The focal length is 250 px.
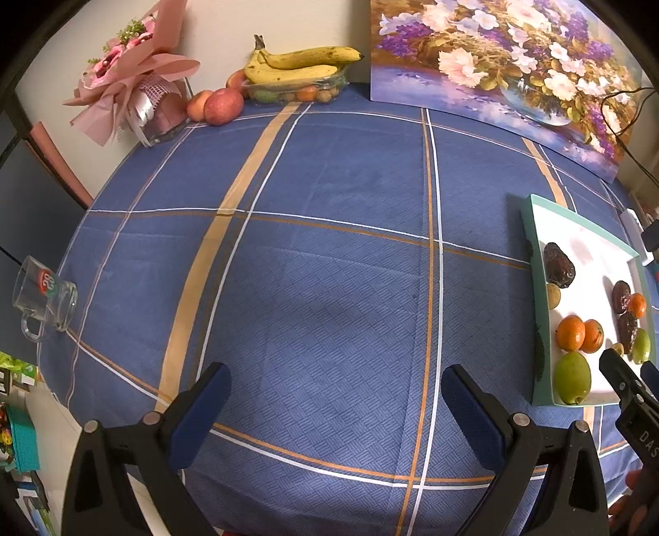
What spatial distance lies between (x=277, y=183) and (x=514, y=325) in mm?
296

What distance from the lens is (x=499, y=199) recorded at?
24.8cm

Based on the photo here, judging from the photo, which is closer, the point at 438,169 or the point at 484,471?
the point at 484,471

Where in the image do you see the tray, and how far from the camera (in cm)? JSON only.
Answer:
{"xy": [535, 246], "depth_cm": 19.9}

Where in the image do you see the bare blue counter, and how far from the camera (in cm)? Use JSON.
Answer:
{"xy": [329, 246], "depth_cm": 23.6}

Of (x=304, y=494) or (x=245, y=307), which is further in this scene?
(x=245, y=307)

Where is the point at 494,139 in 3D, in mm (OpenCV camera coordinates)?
(264, -244, 299)

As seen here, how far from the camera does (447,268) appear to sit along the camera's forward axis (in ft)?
0.717

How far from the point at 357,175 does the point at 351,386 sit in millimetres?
224

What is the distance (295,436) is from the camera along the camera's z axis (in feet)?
0.564

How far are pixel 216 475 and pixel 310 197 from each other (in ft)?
0.952

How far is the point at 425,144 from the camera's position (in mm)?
289

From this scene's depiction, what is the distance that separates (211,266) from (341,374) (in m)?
0.167

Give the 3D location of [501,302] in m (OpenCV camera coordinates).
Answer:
(0.158, 0.012, 0.202)

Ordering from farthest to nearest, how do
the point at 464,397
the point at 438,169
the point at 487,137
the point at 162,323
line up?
the point at 487,137 → the point at 438,169 → the point at 162,323 → the point at 464,397

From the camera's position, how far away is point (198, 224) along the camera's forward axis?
0.263m

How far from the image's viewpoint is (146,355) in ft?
0.668

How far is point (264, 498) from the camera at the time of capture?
148 mm

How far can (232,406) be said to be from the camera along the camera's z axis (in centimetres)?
18.3
